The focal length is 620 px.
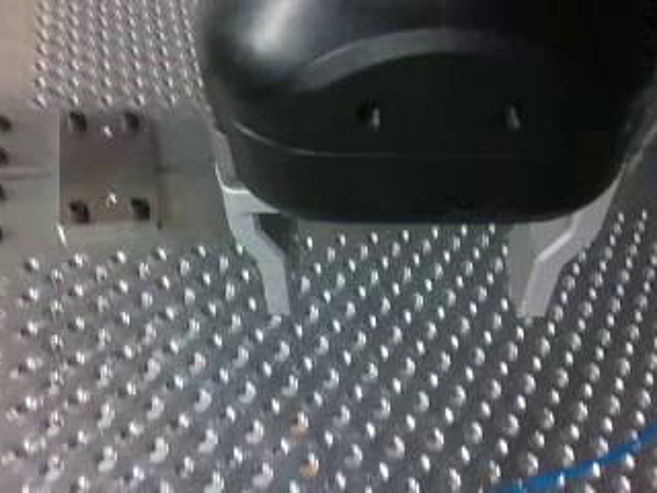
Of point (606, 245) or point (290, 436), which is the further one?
point (606, 245)

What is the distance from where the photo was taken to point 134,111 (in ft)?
1.326

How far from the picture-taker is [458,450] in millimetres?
281

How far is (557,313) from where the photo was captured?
0.352 m

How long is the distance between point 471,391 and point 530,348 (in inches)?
1.88

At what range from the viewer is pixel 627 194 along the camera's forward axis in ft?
1.436

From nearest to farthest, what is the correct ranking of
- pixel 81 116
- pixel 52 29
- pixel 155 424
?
pixel 155 424
pixel 81 116
pixel 52 29

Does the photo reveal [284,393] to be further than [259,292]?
No

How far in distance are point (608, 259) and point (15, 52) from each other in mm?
415

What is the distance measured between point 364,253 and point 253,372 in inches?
4.02

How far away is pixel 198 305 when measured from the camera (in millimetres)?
316

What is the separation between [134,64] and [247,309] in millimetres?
225

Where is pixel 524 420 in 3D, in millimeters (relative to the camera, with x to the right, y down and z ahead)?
(95, 84, 297)

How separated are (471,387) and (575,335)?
77 mm

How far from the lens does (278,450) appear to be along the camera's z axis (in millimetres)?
269

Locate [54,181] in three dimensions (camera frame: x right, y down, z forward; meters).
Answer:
(-0.153, -0.036, 0.360)

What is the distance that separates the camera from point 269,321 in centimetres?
31.7

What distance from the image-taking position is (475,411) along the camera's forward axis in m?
0.297

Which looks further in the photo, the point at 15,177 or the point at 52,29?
the point at 52,29

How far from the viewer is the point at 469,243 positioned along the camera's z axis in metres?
0.378

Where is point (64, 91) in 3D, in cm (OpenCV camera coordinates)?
(-17.0, -10.0, 41.8)

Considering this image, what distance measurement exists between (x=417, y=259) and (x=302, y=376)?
0.350ft

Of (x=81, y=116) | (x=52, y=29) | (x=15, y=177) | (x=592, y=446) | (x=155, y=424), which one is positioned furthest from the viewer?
(x=52, y=29)
